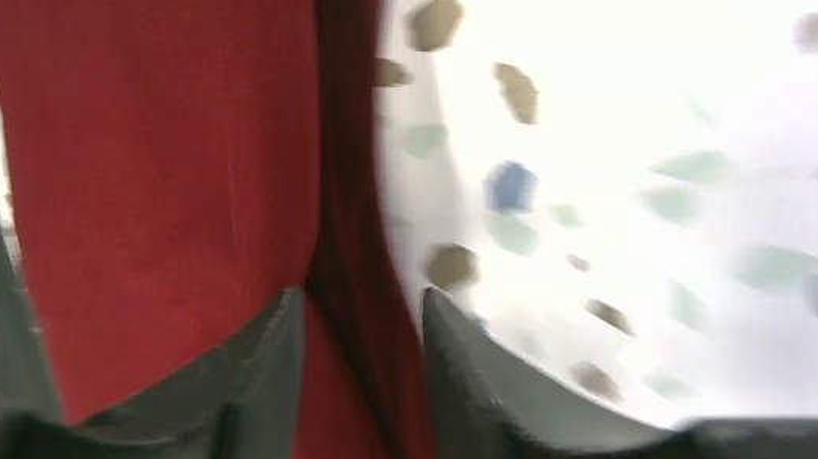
Camera distance of the maroon cloth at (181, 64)? Use centimetres. A rough figure will do. Leave out the unit.
20
If the gripper were to line up with the maroon cloth, would it shift left or right?
left
